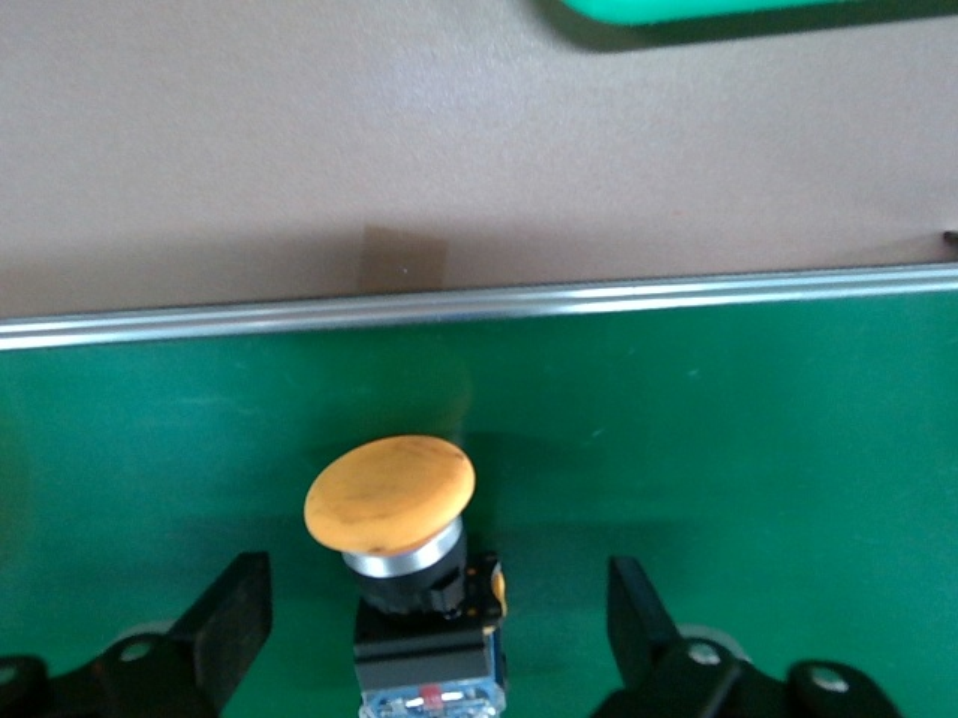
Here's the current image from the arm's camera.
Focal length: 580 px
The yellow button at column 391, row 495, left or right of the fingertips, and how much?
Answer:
left: 1.1 centimetres
